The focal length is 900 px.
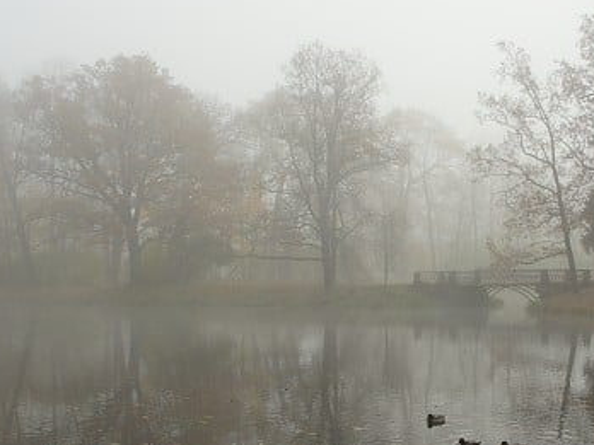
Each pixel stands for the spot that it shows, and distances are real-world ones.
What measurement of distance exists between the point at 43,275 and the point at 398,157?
1082 inches

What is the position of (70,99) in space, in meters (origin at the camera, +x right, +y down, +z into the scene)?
(-13.22, -7.32, 56.76)

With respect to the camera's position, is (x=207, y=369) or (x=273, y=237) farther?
(x=273, y=237)

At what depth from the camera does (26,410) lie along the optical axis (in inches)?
644

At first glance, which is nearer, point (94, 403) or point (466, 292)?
point (94, 403)

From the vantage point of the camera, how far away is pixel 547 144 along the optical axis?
42.7 meters

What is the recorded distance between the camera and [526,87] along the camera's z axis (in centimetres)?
4297

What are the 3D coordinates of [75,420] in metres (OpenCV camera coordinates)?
(-3.48, 3.19, 15.12)

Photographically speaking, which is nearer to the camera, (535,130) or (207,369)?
(207,369)

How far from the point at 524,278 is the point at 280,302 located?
13.5 m

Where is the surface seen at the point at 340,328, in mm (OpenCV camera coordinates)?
(1701, 4068, 34532)

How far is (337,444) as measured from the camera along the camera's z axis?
40.1 ft

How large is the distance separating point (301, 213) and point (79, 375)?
31.6 metres

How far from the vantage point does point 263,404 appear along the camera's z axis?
15.9 meters

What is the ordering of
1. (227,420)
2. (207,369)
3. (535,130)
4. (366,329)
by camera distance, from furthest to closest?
(535,130), (366,329), (207,369), (227,420)

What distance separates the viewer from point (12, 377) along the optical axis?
2114 cm

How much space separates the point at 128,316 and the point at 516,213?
19.5 m

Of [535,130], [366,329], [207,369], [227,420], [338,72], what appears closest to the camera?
[227,420]

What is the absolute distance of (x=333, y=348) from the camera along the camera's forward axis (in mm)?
26084

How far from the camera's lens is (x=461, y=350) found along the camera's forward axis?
25.1m

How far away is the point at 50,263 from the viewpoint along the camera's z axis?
6453 centimetres

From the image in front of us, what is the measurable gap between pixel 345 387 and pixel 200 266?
129 feet

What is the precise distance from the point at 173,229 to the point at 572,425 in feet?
145
